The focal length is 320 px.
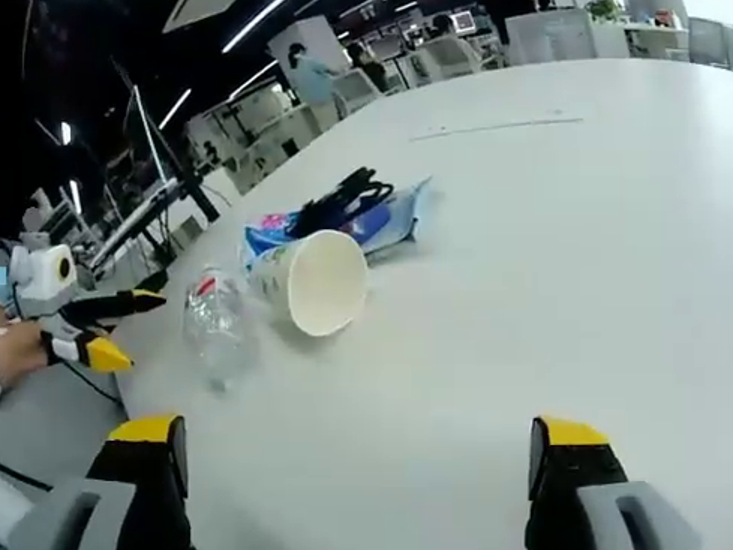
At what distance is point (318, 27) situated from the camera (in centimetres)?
393.9

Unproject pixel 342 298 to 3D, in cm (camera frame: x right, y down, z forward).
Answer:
(-1.7, 1.7, 22.9)

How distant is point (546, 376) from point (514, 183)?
0.668ft

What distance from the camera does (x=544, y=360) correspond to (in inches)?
5.54

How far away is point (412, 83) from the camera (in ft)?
11.443

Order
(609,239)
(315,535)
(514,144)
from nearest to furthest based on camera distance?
(315,535), (609,239), (514,144)

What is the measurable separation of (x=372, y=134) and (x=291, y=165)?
24.4cm

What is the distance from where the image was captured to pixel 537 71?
618 mm

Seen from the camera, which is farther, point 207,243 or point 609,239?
point 207,243

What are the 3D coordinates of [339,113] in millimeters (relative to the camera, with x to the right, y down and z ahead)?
(-304, -1939, 3430)

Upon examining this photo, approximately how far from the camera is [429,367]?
171 millimetres

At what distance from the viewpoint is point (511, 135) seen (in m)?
0.360

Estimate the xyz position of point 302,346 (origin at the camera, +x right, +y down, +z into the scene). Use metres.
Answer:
(-0.048, 0.054, 0.230)

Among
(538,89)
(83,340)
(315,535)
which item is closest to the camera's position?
(315,535)

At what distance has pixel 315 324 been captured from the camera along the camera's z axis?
0.698 feet

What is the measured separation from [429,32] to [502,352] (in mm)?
2992

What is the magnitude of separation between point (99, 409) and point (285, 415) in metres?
0.306

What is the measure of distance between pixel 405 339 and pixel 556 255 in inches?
4.64

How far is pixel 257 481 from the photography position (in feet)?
0.497

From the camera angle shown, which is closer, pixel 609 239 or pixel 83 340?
pixel 609 239

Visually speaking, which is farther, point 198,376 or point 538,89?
point 538,89

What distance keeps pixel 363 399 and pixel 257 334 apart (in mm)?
136

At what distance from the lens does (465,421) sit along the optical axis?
13.7 centimetres
